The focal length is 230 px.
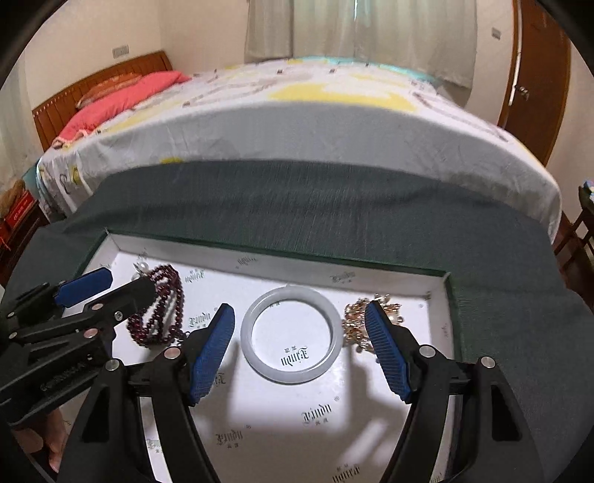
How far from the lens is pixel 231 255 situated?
0.171m

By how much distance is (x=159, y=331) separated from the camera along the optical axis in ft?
0.476

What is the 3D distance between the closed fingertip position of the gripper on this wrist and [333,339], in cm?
3.4

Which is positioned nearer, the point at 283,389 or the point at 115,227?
the point at 283,389

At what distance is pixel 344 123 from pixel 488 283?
0.933ft

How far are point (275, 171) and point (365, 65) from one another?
1439mm

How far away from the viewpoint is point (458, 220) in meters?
0.240

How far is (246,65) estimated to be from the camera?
3.962ft

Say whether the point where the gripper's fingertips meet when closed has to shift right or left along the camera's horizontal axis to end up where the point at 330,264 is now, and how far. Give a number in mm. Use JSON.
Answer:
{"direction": "right", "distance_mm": 20}

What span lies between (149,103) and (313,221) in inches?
39.35

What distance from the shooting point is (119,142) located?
15.57 inches

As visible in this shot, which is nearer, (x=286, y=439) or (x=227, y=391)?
(x=286, y=439)

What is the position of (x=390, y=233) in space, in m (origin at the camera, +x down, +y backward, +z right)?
(-0.017, -0.230, 0.096)

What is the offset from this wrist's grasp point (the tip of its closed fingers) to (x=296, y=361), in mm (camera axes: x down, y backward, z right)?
(38, -10, -3)

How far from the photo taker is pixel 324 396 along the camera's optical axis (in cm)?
12.3

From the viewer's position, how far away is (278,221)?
0.245m

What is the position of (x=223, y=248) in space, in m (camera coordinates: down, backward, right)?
(-0.001, -0.167, -0.058)

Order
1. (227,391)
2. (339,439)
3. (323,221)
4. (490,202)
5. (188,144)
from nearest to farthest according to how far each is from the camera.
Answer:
1. (339,439)
2. (227,391)
3. (323,221)
4. (490,202)
5. (188,144)

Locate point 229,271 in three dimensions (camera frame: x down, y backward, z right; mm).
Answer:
(18, -184, -59)

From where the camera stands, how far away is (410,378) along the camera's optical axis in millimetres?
62

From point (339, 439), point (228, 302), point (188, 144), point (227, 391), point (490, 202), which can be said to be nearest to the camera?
point (339, 439)

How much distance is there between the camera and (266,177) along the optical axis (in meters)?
0.302

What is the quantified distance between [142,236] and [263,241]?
0.407 ft

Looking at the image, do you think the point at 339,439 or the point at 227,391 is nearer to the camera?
the point at 339,439

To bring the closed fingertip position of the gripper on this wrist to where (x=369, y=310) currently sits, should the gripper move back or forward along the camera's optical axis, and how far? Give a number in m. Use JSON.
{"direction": "back", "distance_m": 0.019}

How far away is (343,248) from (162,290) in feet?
0.555

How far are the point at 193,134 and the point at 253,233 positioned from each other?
0.278m
